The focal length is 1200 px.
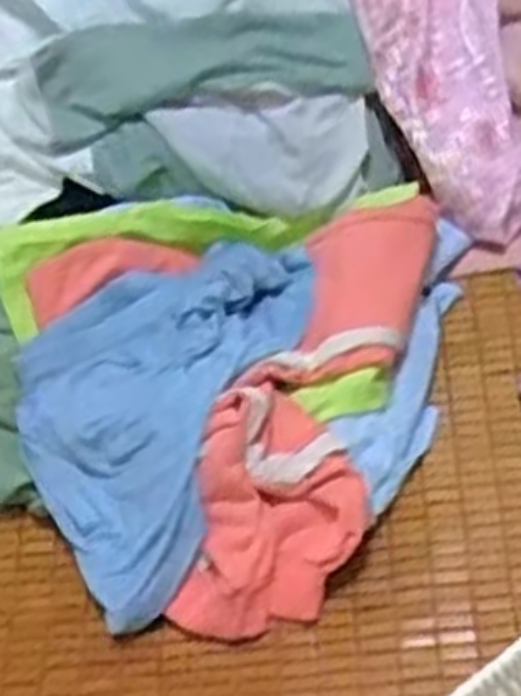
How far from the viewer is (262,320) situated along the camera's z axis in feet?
3.614

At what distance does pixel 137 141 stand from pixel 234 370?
0.813 feet

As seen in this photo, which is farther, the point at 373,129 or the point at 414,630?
the point at 373,129

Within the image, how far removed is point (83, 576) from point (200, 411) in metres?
0.170

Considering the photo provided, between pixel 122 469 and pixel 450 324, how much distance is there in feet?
1.155

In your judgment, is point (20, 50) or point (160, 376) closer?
point (160, 376)

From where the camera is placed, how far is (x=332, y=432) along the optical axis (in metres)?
0.988

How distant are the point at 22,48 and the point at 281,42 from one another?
0.800ft

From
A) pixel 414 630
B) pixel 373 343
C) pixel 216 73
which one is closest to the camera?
pixel 414 630

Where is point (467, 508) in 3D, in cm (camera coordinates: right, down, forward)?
(17.7, 13.7, 101.0)

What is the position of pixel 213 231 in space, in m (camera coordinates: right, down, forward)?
(-0.041, -0.104, 1.137)

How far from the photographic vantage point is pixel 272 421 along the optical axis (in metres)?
1.017

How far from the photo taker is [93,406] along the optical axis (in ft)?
3.417

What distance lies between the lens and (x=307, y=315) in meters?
1.098

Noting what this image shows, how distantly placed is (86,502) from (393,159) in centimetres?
47.0

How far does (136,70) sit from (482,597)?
0.573 m

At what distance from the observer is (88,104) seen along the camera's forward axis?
1164mm

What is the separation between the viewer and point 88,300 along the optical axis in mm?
1097

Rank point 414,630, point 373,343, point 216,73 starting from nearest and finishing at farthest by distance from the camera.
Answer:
point 414,630 < point 373,343 < point 216,73

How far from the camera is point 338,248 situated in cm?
112.6

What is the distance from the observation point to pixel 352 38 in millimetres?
1222

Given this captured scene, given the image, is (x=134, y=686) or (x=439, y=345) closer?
(x=134, y=686)

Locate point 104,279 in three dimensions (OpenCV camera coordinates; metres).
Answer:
(-0.138, -0.058, 1.120)
